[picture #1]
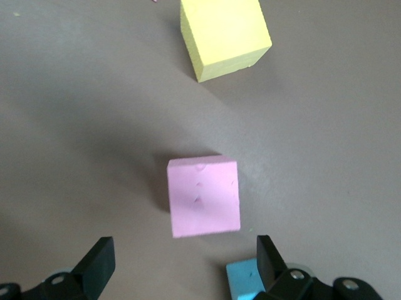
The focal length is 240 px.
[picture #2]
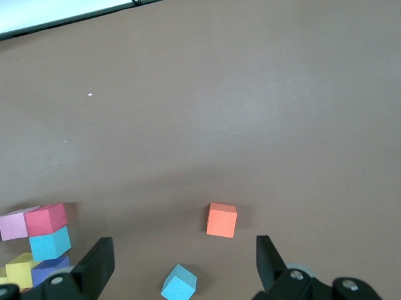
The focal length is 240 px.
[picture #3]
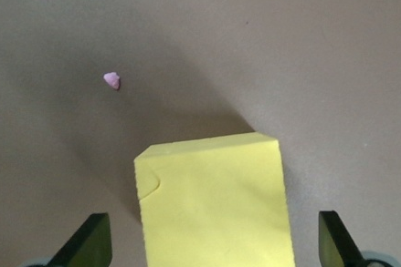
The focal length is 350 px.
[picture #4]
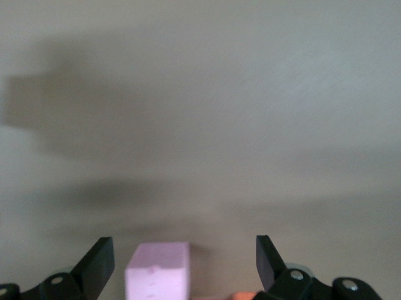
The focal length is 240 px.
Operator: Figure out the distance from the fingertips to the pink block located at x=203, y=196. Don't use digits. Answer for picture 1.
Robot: Five centimetres
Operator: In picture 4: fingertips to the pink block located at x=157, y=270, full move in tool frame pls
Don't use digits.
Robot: Three centimetres left, seven centimetres down, eight centimetres forward
